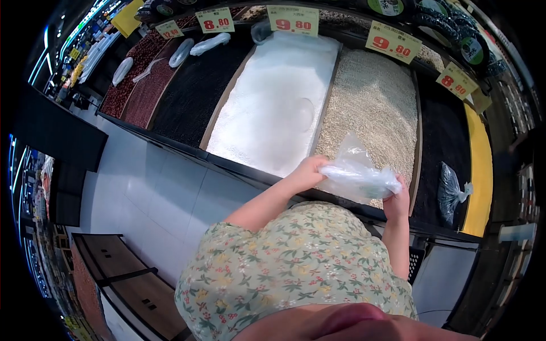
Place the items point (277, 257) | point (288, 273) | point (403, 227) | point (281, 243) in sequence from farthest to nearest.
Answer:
point (403, 227), point (281, 243), point (277, 257), point (288, 273)

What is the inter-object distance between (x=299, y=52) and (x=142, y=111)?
3.083 feet

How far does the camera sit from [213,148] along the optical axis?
0.642m

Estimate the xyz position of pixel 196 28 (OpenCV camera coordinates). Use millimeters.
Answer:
(-630, -1041, 905)

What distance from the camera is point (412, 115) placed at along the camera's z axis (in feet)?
1.843

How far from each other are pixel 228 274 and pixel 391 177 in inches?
14.48

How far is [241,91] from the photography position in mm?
664

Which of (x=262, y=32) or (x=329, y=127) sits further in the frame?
(x=262, y=32)

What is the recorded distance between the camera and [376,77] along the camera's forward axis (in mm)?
591

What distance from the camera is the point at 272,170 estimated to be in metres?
0.596

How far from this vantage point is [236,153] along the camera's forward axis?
2.022 ft

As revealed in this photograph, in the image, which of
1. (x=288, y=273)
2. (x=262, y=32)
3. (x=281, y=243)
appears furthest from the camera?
(x=262, y=32)

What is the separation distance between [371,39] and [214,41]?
69.5cm

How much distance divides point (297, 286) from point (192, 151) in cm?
64.5

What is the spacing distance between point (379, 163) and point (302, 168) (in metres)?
0.324

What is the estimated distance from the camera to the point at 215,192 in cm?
146.4

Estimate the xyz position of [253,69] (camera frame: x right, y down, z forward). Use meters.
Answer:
(-0.113, -0.419, 0.672)

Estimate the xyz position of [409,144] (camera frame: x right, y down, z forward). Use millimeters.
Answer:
(509, -83, 545)

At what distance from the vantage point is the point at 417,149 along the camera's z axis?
0.522 m

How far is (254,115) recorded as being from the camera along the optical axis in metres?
0.618

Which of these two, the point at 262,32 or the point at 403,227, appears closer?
the point at 403,227

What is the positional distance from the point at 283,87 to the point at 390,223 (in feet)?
1.883
